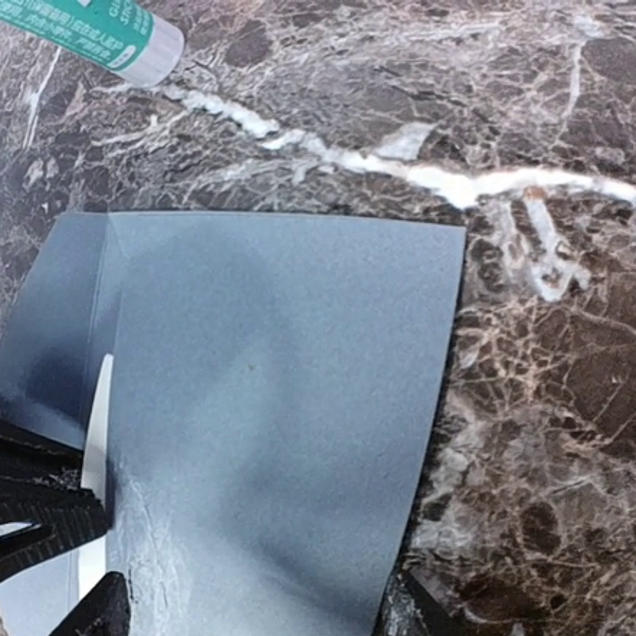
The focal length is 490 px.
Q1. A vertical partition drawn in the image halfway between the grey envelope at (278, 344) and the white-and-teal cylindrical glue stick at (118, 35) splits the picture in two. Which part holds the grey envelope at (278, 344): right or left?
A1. right

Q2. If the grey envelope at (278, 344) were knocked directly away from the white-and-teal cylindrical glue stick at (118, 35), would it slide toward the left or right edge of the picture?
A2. right

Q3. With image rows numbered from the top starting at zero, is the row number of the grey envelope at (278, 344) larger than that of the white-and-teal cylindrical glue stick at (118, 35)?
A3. yes

